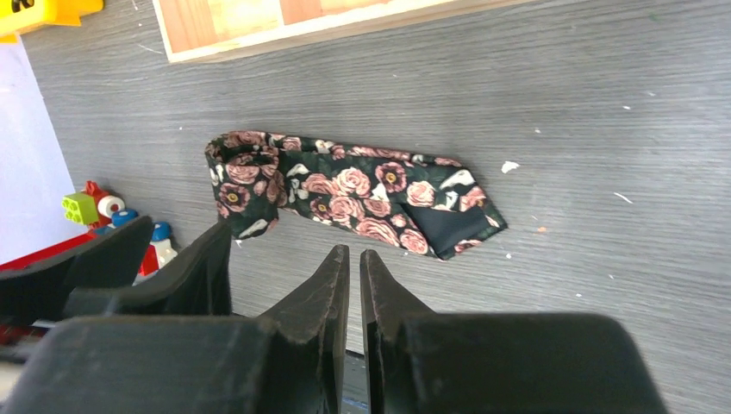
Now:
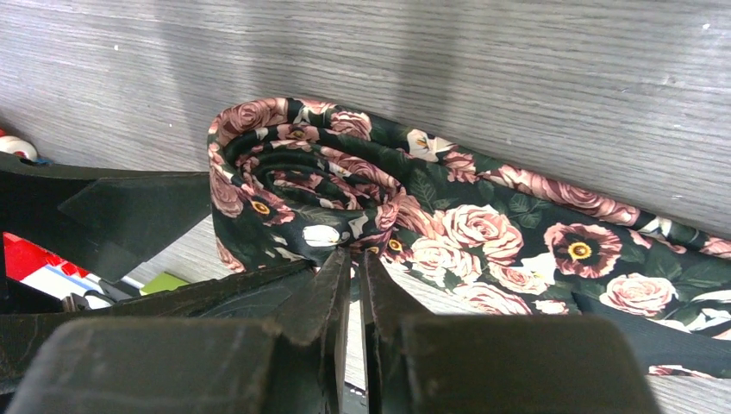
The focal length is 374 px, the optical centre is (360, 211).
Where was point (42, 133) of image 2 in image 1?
[131, 190]
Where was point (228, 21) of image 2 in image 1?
[233, 105]
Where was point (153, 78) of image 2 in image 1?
[198, 140]
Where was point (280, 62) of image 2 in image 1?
[256, 119]
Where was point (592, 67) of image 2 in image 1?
[368, 96]
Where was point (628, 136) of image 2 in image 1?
[391, 121]
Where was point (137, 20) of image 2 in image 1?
[192, 112]
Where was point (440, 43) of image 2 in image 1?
[316, 98]
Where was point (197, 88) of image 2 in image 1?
hidden
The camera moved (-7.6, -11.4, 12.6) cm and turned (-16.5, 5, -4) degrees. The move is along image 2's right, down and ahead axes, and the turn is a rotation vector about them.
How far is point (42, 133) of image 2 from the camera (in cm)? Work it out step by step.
In image 1: (131, 190)
Lens distortion: small
Without the rotation = (131, 190) rotated by (16.5, -5, 4) degrees = (71, 52)
Shift in y = 52 - 133 = -81 px
Pixels from centre = 52 - 211 = -159 px
Depth = (focal length * move down - pixels from centre * move ahead) / shift = (374 * (-11.4) - (-159) * 12.6) / (-81) = (-4263.6 - (-2003.4)) / (-81) = -2260.2 / (-81) = 27.9 cm
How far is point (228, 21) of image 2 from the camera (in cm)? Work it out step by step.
In image 1: (233, 105)
Lens distortion: small
Without the rotation = (233, 105) rotated by (16.5, -5, 4) degrees = (187, -45)
Shift in y = -45 - 21 = -66 px
Pixels from centre = -45 - 211 = -256 px
Depth = (focal length * move down - pixels from centre * move ahead) / shift = (374 * (-11.4) - (-256) * 12.6) / (-66) = (-4263.6 - (-3225.6)) / (-66) = -1038 / (-66) = 15.7 cm
